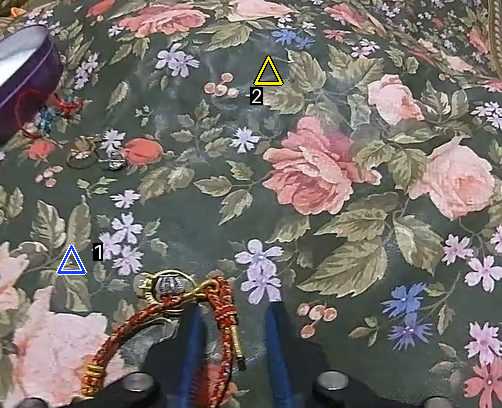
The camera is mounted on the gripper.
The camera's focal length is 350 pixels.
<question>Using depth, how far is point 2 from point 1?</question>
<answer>14.5 cm</answer>
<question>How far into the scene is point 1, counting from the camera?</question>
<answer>It's 13.9 cm away.</answer>
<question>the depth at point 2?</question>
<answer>Looks like 19.3 cm.</answer>
